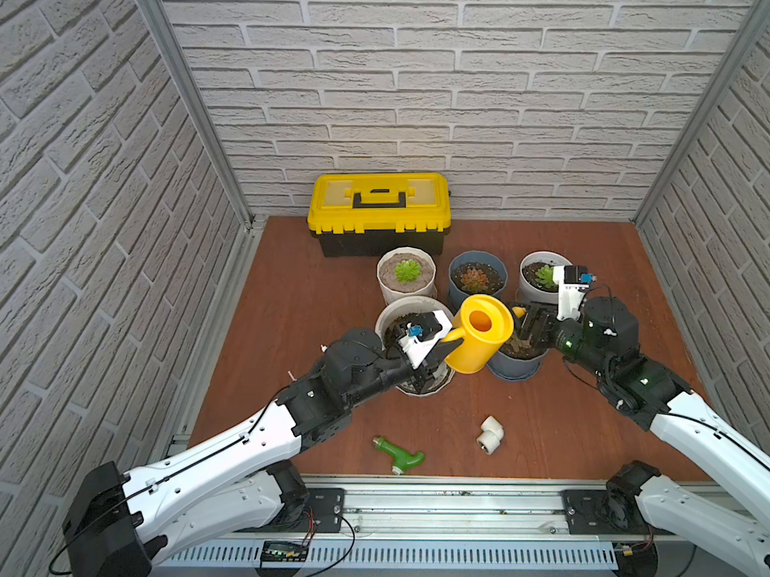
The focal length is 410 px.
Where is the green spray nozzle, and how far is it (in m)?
(402, 461), 0.799 m
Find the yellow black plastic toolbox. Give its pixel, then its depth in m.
(352, 214), 1.017 m
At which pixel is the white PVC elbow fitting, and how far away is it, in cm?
(492, 433), 82.1 cm
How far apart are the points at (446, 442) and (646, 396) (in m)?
0.437
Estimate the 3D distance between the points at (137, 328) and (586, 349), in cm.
81.3
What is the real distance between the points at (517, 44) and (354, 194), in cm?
50.6
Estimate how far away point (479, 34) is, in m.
0.861
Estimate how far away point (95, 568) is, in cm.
39.5
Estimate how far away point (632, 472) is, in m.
0.681
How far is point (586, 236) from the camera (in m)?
1.216
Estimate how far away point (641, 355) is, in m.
0.597
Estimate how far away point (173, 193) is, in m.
0.903
